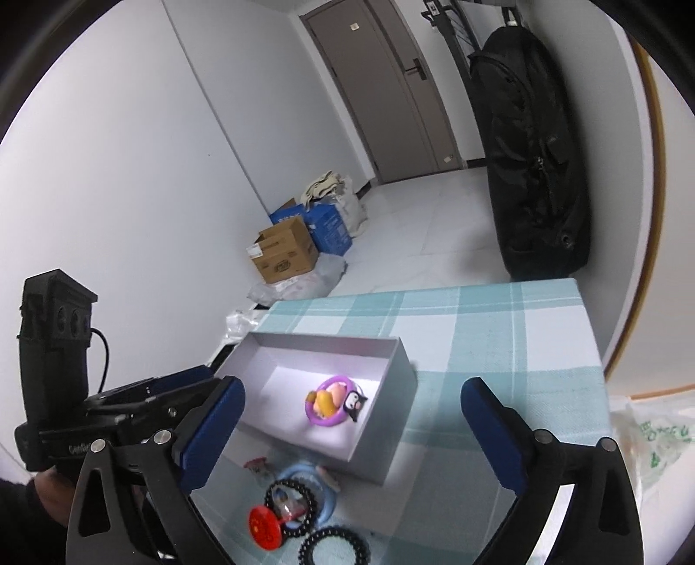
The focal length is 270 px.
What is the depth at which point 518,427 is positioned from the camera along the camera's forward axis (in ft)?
0.219

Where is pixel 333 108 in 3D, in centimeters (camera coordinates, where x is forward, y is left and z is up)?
(195.4, 18.6, 173.4)

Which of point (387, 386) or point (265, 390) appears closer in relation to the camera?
point (387, 386)

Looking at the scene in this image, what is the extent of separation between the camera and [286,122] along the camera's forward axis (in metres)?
1.469

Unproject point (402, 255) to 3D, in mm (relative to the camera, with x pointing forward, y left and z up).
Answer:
(1266, -235, 221)

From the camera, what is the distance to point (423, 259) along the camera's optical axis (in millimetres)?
1167

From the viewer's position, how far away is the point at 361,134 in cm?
214.9

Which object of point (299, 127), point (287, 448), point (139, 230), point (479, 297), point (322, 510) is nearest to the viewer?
point (322, 510)

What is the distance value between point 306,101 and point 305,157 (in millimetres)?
560

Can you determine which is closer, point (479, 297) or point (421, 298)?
point (479, 297)

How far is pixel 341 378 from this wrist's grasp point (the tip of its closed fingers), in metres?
0.122

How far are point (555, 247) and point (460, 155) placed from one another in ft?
7.015

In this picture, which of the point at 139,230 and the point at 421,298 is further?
the point at 139,230

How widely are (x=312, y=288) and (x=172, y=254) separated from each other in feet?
2.086

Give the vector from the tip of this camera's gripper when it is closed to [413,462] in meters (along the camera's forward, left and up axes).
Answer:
(0.040, -0.043, -0.082)

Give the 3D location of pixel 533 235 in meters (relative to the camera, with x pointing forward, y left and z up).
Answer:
(0.334, -0.274, 0.101)

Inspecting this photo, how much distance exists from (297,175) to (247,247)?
0.717 meters

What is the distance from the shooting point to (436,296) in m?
0.309

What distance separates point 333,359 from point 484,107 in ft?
1.325

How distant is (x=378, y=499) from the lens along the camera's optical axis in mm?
155

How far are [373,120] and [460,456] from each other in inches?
100.94

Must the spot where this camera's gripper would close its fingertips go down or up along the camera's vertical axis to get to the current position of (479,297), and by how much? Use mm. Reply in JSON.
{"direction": "up", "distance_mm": 41}

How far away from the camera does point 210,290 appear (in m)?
1.073

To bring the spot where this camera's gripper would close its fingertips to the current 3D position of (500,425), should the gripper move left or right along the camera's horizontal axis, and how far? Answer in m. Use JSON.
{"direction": "right", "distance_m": 0.046}

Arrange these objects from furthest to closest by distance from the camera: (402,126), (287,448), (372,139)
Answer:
(372,139) > (402,126) > (287,448)

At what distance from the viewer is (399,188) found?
84.25 inches

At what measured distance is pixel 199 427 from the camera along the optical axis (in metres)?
0.067
